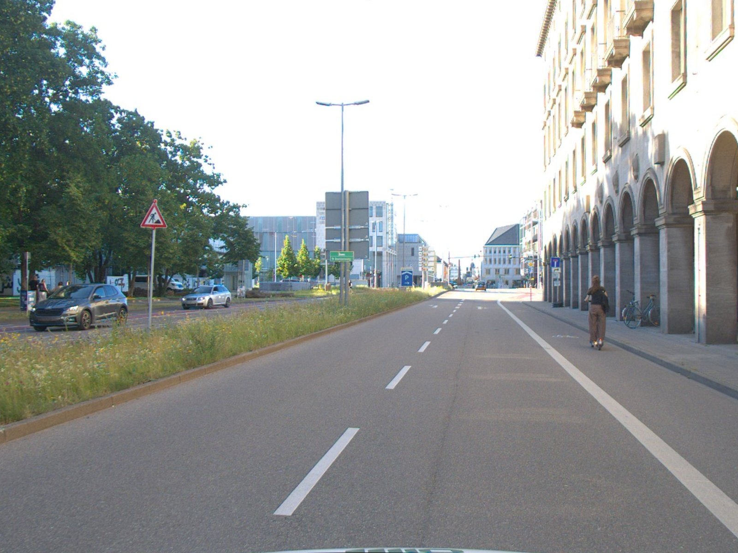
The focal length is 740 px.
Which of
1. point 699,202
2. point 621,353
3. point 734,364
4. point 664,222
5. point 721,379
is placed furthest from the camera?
point 664,222

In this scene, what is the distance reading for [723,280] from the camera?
17928 mm

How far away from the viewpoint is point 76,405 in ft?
25.7

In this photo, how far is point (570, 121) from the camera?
128ft

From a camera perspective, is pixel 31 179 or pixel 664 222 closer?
pixel 664 222

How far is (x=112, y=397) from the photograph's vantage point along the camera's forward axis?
340 inches

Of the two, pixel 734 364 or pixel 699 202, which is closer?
pixel 734 364

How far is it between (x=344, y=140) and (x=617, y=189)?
1133 centimetres

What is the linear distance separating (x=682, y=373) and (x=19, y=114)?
3765 cm

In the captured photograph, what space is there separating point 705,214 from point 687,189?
358cm

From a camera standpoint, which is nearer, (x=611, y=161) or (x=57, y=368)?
(x=57, y=368)

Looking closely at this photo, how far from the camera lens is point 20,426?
688cm

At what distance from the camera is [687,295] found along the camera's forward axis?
2150cm

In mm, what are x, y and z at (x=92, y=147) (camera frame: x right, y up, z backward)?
(-17885, 7941, -47992)

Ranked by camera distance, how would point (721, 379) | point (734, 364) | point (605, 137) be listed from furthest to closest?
point (605, 137), point (734, 364), point (721, 379)

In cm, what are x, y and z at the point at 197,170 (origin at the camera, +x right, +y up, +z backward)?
(-1544, 909, -6673)

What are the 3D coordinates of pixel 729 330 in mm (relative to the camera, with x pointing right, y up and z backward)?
(8640, -1227, -17900)

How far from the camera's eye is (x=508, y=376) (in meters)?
12.3

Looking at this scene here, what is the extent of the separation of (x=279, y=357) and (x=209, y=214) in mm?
53652

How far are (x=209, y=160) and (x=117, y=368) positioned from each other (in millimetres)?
62521

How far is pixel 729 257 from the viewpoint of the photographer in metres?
17.9

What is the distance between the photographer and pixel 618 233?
2872 cm

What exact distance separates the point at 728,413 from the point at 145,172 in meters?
57.1
